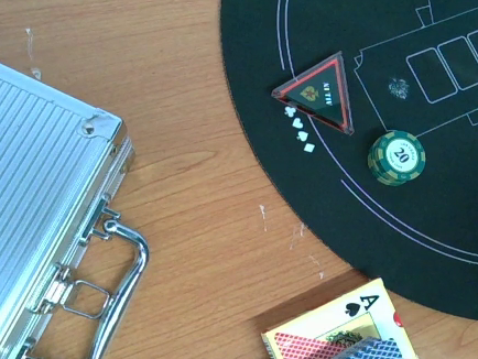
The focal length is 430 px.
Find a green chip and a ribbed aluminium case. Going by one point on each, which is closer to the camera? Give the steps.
Green chip: at (398, 156), depth ≈ 33.2 cm
Ribbed aluminium case: at (12, 209), depth ≈ 22.2 cm
Compare the depths: 22.2 < 33.2
Answer: ribbed aluminium case
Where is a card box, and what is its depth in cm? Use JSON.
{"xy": [325, 336], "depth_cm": 29.4}
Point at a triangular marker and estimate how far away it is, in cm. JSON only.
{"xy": [317, 93], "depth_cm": 34.2}
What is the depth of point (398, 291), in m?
0.331
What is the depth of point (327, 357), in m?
0.290
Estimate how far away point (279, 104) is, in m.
0.337
